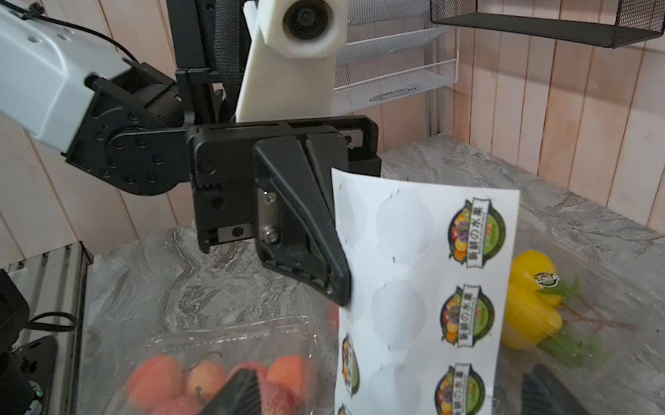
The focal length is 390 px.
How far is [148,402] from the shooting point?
0.37 meters

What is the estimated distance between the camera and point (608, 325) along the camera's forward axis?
0.38 meters

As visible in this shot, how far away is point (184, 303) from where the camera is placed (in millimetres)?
560

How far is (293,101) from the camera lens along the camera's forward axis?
0.691 ft

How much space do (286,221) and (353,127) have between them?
2.49 inches

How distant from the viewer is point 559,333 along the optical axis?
0.38m

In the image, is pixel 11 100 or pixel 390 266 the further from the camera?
pixel 11 100

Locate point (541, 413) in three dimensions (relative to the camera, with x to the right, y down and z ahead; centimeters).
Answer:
(4.5, 4.1, 8.2)

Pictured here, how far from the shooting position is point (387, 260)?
0.443ft

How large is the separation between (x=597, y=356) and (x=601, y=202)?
0.32 metres

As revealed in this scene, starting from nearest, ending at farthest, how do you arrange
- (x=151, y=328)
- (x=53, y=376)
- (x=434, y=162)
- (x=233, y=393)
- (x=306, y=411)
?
(x=233, y=393)
(x=306, y=411)
(x=53, y=376)
(x=151, y=328)
(x=434, y=162)

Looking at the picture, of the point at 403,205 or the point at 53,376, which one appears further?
the point at 53,376

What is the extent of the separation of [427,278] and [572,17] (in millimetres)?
611

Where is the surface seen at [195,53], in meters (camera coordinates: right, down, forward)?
(-0.083, -0.090, 0.252)

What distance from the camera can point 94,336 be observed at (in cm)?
53.7

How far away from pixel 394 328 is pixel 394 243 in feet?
0.09

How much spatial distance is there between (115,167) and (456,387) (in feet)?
0.80

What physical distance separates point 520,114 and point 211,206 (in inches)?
25.94

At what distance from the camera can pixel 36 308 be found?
0.60m

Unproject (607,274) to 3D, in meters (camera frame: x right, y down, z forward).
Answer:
(0.348, 0.080, 0.454)

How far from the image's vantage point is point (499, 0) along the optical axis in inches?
25.42

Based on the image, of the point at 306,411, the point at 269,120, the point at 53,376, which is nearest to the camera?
the point at 269,120

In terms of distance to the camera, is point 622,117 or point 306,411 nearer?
point 306,411
